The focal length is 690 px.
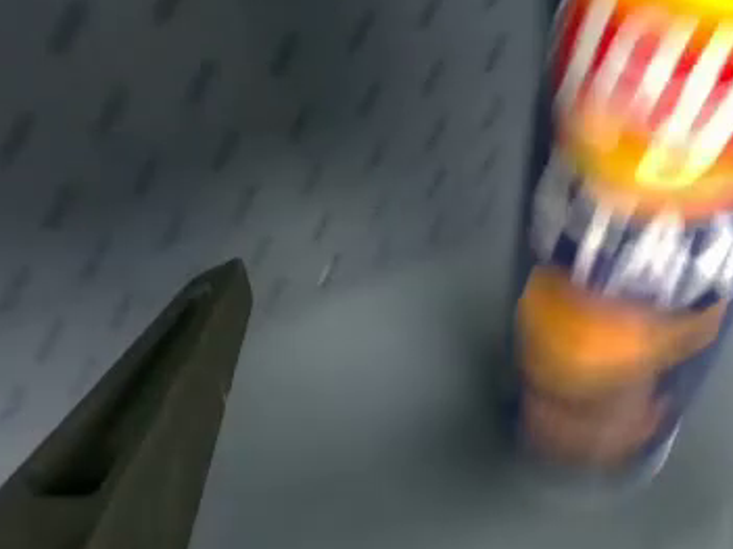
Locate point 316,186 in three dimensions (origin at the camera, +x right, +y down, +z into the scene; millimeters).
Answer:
(-18, -33, 271)

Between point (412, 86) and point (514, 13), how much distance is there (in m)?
0.049

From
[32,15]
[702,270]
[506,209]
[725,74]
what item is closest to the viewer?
[725,74]

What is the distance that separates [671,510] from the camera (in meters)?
0.211

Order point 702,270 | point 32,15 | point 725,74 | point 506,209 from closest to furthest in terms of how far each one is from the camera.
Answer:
1. point 725,74
2. point 702,270
3. point 32,15
4. point 506,209

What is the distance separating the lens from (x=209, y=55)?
22.5 centimetres

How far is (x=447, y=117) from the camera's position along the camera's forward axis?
27.6cm

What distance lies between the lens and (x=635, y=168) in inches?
4.66

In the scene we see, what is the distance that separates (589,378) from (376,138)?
0.453ft

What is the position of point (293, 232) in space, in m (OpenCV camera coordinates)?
(-0.027, -0.016, 0.280)

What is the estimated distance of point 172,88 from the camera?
0.227 m

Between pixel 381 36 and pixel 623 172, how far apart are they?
145mm

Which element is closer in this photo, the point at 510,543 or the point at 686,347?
the point at 686,347

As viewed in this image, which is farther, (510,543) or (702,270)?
(510,543)

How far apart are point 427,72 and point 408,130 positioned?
24 mm

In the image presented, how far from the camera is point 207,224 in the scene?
0.861 ft

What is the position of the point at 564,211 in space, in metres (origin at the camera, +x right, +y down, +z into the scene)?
(0.042, -0.013, 0.139)

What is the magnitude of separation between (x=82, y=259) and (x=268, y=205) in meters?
0.066

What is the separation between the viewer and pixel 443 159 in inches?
11.31

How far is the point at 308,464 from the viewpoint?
245mm

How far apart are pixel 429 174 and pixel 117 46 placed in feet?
0.413

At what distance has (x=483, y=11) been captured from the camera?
25.5 centimetres

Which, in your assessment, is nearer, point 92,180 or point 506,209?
point 92,180
